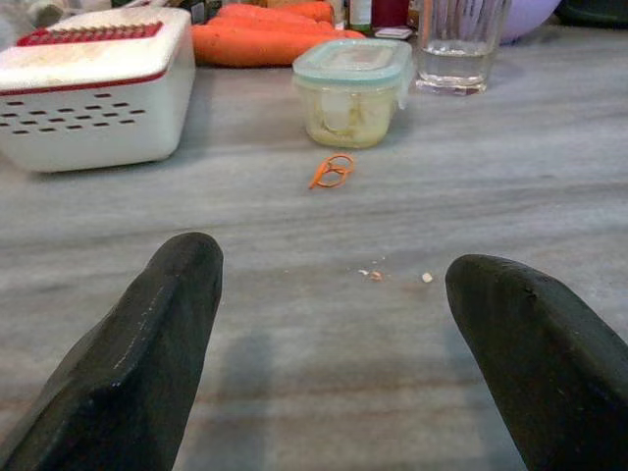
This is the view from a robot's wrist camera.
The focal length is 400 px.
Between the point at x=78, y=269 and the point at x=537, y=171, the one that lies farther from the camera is the point at x=537, y=171.
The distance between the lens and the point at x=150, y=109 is 8.5 inches.
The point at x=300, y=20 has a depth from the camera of 17.4 inches.
